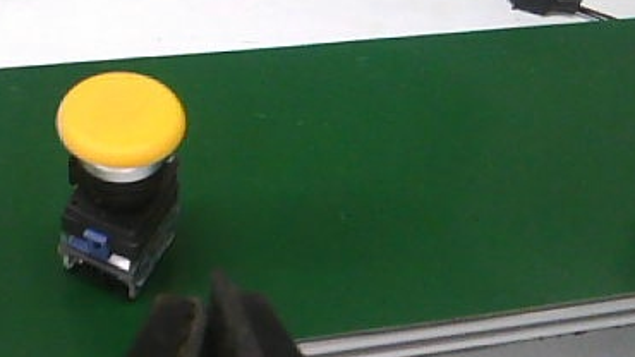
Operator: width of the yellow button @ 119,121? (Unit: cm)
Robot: About 3.7 cm.
